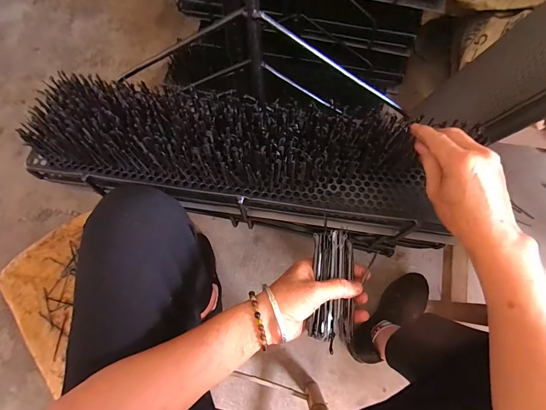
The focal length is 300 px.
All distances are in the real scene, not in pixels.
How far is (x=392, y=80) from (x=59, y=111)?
31.41 inches

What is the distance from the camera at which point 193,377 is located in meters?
0.28

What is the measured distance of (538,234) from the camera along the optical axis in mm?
785

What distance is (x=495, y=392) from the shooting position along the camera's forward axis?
0.26m

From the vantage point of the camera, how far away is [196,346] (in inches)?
11.56

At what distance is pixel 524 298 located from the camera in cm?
24.0

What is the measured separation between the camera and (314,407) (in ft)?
1.82

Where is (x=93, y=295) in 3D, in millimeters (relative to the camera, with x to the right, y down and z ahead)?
(-193, 97, 318)

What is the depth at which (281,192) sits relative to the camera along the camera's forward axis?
385 millimetres

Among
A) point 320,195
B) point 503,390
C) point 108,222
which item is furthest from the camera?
point 320,195

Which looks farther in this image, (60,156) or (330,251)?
(60,156)

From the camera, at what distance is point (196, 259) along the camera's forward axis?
39.6 cm

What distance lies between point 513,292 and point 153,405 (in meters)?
0.33

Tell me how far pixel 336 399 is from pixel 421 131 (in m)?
0.66

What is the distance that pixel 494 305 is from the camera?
259 millimetres

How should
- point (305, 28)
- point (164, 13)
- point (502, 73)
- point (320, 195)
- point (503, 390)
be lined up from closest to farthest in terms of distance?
1. point (503, 390)
2. point (320, 195)
3. point (502, 73)
4. point (305, 28)
5. point (164, 13)

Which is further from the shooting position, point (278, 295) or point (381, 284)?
point (381, 284)

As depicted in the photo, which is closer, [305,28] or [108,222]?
[108,222]

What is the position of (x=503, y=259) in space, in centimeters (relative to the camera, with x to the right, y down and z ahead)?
(19.6, 4.6, 25.2)

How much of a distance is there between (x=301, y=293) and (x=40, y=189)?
91.7 cm

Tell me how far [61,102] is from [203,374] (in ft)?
1.22

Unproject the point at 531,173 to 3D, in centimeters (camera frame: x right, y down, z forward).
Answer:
(72.1, -8.7, 82.6)

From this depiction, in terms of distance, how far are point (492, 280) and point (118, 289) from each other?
0.36 metres
